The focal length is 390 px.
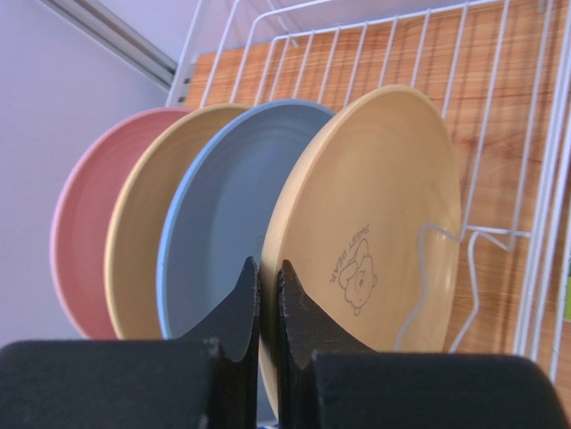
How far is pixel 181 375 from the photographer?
0.104 ft

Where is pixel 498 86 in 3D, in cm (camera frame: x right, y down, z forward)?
(17.2, -10.4, 31.7)

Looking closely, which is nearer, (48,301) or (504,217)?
(504,217)

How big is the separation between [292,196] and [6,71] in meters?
0.444

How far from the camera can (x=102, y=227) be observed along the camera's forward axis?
234 millimetres

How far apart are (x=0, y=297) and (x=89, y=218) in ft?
0.985

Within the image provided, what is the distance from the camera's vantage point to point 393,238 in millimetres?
199

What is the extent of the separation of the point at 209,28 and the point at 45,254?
34.2 cm

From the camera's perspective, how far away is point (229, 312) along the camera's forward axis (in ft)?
0.297

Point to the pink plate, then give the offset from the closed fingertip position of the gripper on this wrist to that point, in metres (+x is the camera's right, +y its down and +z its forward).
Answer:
(76, 250), offset (-0.116, 0.000, 0.069)

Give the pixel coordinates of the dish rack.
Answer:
(554, 179)

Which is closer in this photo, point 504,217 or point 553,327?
point 553,327

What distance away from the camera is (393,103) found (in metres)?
0.170

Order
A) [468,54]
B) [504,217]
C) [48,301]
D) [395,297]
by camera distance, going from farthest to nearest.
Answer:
[48,301] > [468,54] > [504,217] > [395,297]

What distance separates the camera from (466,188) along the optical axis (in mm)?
309

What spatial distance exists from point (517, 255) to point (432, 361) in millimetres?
290

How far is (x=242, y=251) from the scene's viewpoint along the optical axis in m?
0.185

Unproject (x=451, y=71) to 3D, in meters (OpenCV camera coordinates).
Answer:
(0.143, -0.124, 0.339)

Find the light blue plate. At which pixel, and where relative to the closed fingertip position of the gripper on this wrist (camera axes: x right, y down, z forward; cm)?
(219, 214), offset (-2.5, -2.0, 2.5)

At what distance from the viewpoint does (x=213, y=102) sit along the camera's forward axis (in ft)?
1.610
